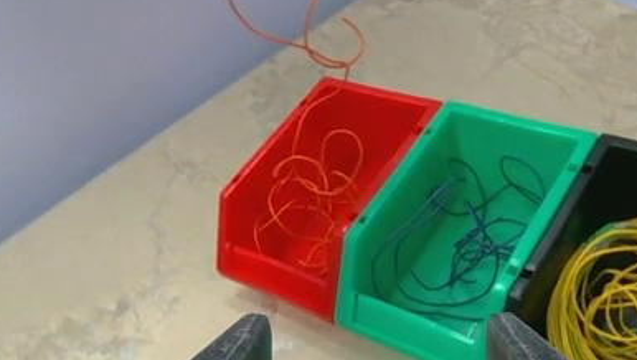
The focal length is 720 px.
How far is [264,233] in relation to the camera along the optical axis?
0.586 meters

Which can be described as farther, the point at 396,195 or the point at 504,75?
the point at 504,75

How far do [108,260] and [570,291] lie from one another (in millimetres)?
424

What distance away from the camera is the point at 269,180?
0.580 meters

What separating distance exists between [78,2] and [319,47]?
241 mm

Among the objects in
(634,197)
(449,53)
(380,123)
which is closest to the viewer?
(634,197)

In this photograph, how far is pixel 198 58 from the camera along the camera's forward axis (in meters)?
0.822

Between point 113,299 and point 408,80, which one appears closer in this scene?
point 113,299

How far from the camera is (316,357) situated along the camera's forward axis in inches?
20.37

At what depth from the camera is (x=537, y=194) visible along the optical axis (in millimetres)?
529

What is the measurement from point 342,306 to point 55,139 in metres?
0.425

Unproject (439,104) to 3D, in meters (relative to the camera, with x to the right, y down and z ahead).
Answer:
(0.092, -0.056, 0.543)

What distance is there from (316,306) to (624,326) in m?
0.210

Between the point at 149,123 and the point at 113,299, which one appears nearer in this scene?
the point at 113,299

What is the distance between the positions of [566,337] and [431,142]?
17.4 centimetres

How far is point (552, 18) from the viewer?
27.57 inches

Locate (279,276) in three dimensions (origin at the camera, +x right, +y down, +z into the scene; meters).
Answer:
(-0.028, 0.071, 0.528)

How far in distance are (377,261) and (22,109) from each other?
432mm

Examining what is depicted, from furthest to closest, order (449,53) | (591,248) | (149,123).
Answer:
(149,123) > (449,53) > (591,248)

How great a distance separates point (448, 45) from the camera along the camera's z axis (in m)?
0.724

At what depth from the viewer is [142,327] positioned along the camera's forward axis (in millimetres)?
596

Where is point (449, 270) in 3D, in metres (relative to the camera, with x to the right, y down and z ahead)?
(0.098, 0.067, 0.524)

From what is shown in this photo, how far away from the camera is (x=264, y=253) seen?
589mm
